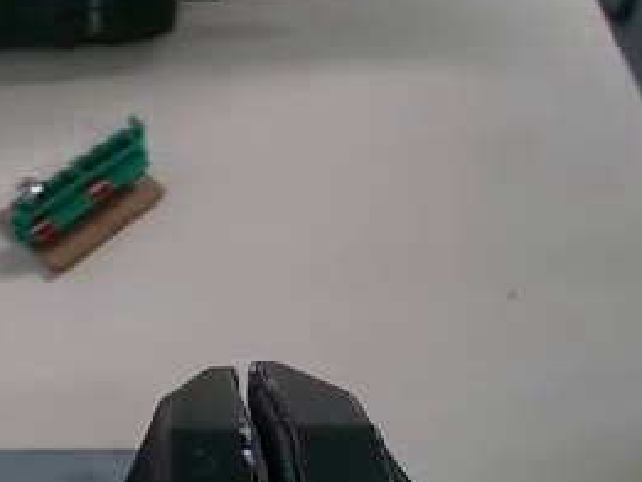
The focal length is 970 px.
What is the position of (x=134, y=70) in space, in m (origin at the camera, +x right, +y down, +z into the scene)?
(-0.063, -0.057, 0.325)

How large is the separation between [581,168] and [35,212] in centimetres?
17.1

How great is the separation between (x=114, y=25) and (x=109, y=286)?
99mm

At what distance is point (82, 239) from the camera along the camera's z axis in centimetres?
26.9

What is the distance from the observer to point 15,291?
25.8 cm

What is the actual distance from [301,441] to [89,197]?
20.7 cm

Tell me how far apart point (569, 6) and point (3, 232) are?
230 millimetres

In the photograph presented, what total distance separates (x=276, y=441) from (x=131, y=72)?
265mm

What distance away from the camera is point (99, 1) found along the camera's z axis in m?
0.310

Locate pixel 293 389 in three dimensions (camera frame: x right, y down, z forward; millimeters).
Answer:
(-2, 13, 83)

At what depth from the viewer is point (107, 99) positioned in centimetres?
31.4

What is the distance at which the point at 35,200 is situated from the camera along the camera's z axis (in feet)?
0.844

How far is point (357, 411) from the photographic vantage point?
0.080 m

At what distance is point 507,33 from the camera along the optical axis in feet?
1.206

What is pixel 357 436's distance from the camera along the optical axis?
0.076 meters

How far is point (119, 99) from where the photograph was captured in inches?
12.38

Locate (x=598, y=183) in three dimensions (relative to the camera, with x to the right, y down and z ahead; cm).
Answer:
(8.4, -1.7, 31.9)
